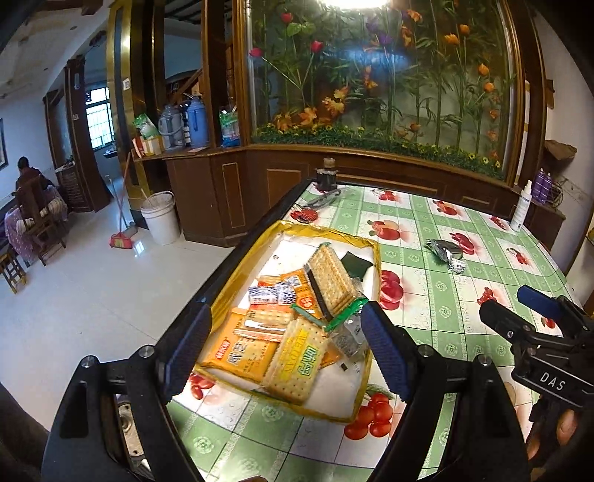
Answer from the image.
the depth at the surface at (x=276, y=241), in centimeters? Number only.
41.2
What's the length of the vector from the surface at (x=175, y=122) to the surface at (x=182, y=128), in centimeters? Number only.
8.1
Determine the distance from the surface at (x=221, y=299) to the surface at (x=290, y=197). Use centimeters. Number only.
39.7
